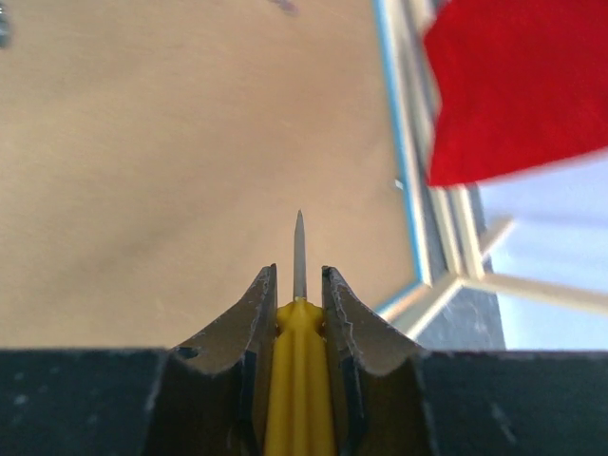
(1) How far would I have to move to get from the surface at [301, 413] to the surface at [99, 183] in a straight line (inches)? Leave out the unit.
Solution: 8.5
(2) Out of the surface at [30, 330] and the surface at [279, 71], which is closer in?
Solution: surface at [30, 330]
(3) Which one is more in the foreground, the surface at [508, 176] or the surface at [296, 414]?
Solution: surface at [296, 414]
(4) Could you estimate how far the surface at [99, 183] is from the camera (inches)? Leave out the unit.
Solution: 9.8
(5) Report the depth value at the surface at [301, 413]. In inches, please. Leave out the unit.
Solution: 3.4
